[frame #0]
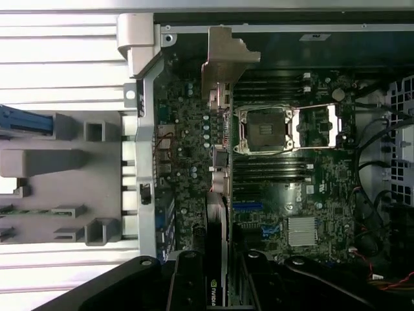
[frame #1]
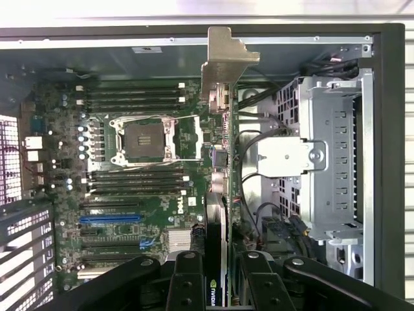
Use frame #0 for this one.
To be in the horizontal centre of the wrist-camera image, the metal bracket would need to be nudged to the right.
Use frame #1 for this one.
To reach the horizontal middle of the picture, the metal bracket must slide left.
